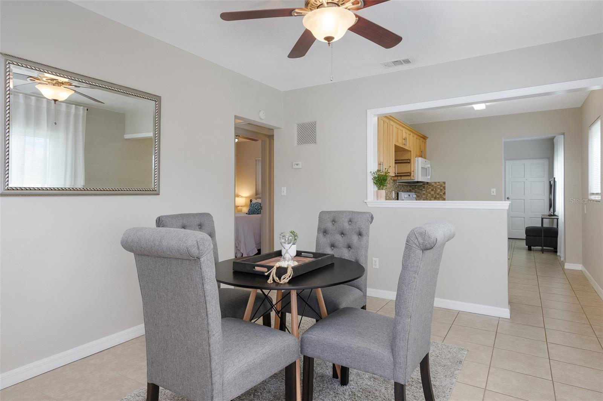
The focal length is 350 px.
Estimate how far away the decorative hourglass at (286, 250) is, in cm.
210.4
